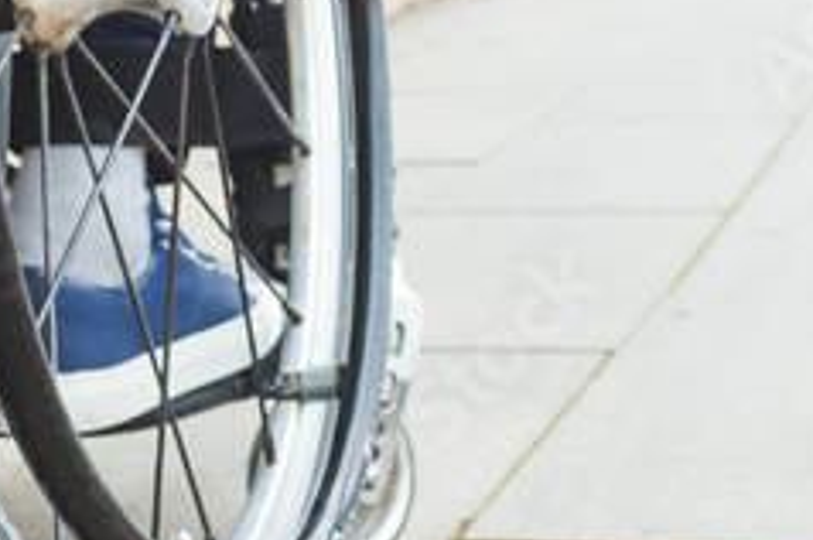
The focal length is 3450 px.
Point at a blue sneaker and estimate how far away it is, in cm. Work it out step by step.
Pixel: (169, 312)
Endpoints: (59, 367), (274, 295)
Size in pixels = sqrt((274 - 59)^2 + (367 - 295)^2) = 227 px
Real size ≈ 11.0 cm
Depth = focal length * real size / size in pixels = 3450 * 11.0 / 227 = 167.2 cm
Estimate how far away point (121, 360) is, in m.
1.656
